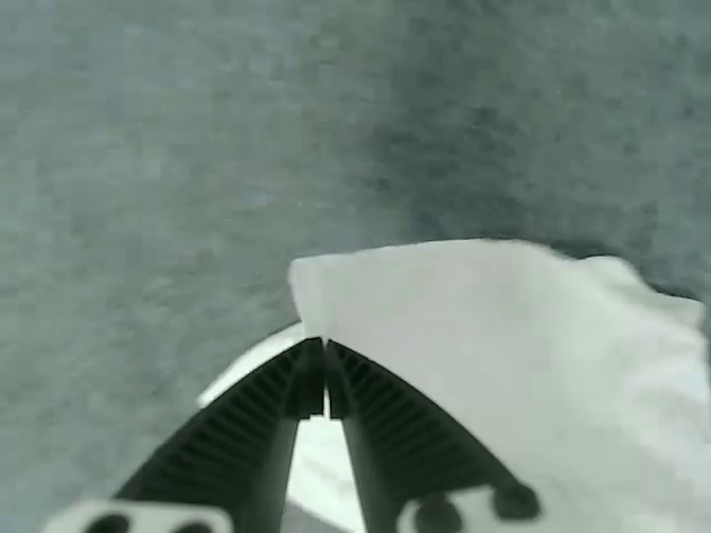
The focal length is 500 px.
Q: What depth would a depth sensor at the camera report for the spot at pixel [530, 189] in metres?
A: The distance from the camera to the spot at pixel [530, 189] is 0.231 m.
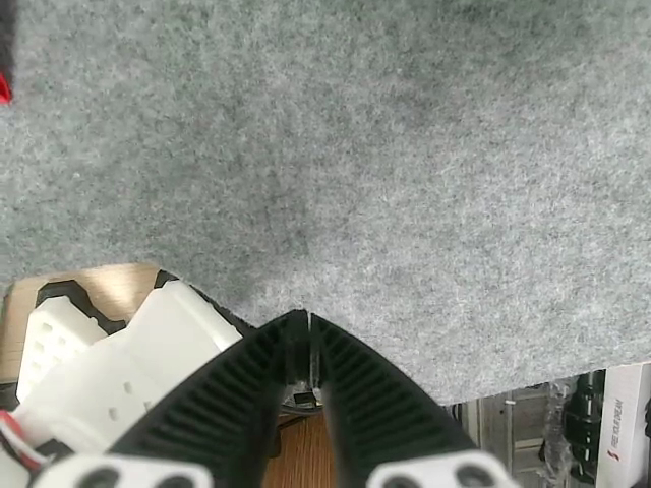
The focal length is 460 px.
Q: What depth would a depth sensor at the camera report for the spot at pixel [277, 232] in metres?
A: The distance from the camera to the spot at pixel [277, 232] is 0.201 m.
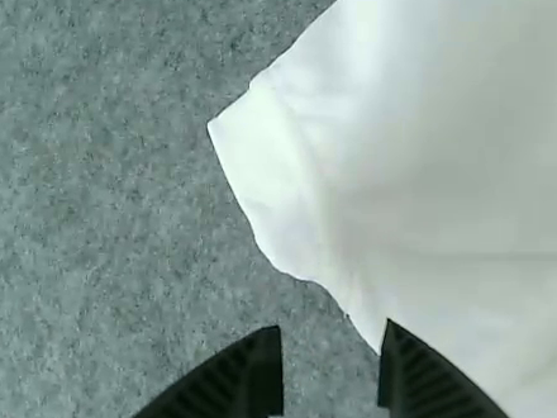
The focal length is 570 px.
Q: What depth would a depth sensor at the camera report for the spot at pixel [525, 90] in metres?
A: The distance from the camera to the spot at pixel [525, 90] is 0.168 m.
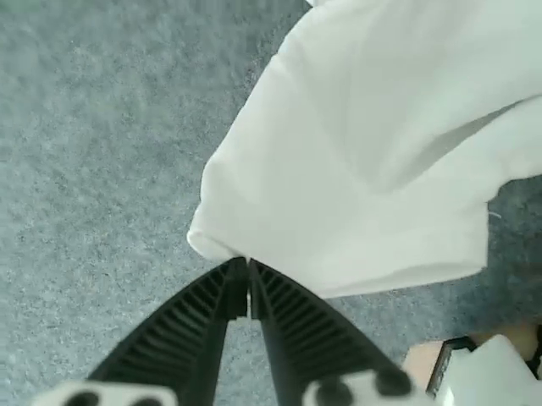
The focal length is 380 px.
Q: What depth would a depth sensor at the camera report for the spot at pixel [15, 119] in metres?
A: The distance from the camera to the spot at pixel [15, 119] is 0.278 m.
